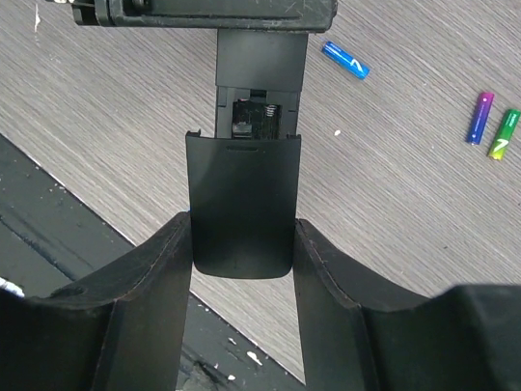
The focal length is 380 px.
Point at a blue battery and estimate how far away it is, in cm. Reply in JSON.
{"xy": [332, 50], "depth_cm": 30.8}
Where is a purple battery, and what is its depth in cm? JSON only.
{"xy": [484, 101], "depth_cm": 30.6}
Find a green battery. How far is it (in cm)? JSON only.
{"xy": [512, 115], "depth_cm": 30.5}
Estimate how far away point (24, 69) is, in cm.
32.9
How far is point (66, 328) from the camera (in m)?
0.047
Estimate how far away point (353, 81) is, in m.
0.318
